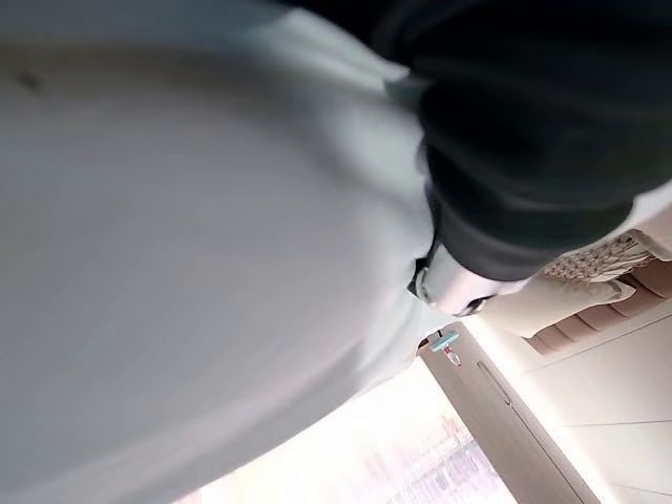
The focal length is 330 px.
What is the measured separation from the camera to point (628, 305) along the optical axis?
43.24 inches

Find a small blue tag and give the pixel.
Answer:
(443, 340)

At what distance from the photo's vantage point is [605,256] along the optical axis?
979mm

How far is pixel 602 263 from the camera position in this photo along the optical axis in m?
0.998

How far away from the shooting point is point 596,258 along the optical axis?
0.994 meters
